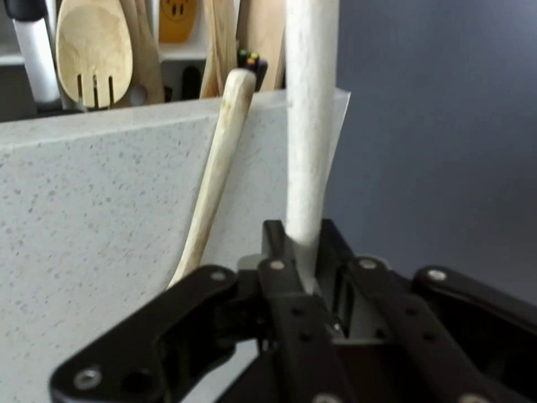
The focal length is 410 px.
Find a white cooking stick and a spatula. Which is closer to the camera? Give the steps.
White cooking stick: pixel (239, 87), depth ≈ 29.5 cm
Spatula: pixel (93, 32), depth ≈ 32.9 cm
Comparison: 29.5 < 32.9
Closer to the camera: white cooking stick
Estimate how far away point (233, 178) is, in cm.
36.0
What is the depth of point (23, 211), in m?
0.245
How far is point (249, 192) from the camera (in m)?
0.385
